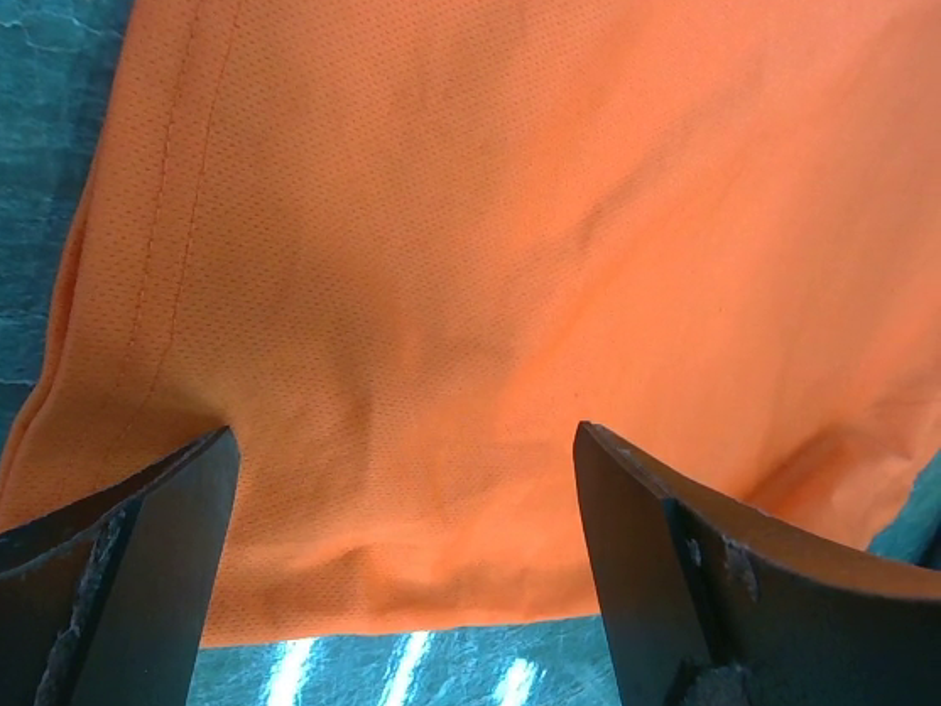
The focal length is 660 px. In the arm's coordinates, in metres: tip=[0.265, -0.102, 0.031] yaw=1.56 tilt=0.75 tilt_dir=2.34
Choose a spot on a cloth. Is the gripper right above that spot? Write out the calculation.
Cloth: pixel (424, 211)
Spot straight below the gripper: (352, 403)
Gap right in the image ≈ 0.021 m
Gap up in the image ≈ 0.046 m
Image right, in the arm's axes = (cos(yaw), sin(yaw)) = (cos(1.56), sin(1.56)) = (0.011, 1.000)
Image up, in the arm's axes = (-sin(yaw), cos(yaw)) = (-1.000, 0.011)
Move = gap right × image right + gap up × image up = 0.021 × (0.011, 1.000) + 0.046 × (-1.000, 0.011) = (-0.046, 0.022) m
New position = tip + move = (0.265, -0.102) + (-0.046, 0.022) = (0.219, -0.080) m
Distance to move = √((-0.046)² + 0.022²) = 0.051 m
Lined up (within 0.02 m)? 0.051 ≥ 0.02, so no
